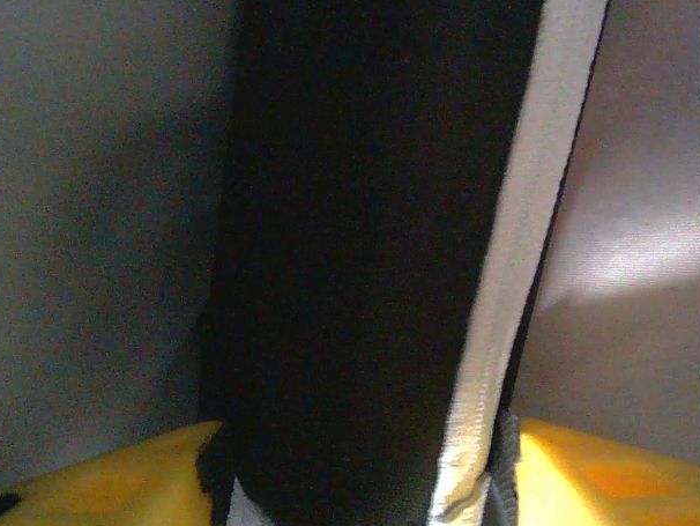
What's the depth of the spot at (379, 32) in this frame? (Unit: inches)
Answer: 3.2 inches.
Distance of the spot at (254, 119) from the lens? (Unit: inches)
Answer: 3.8 inches.
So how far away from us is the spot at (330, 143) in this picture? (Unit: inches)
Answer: 3.5 inches.
